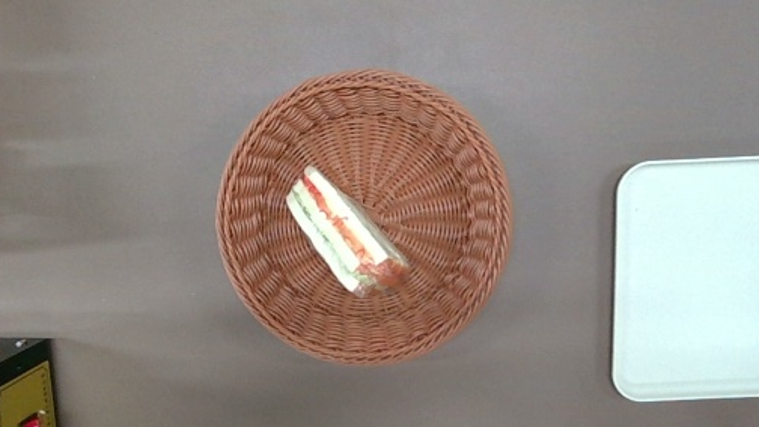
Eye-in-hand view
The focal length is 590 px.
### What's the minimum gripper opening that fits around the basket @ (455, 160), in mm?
Approximately 290 millimeters.

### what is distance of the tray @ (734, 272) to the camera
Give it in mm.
Approximately 629 millimeters.

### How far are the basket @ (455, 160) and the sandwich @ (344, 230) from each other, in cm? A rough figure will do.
Approximately 15 centimeters.

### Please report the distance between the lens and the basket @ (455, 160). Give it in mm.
Approximately 600 millimeters.

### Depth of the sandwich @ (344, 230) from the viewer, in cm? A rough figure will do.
Approximately 54 centimeters.

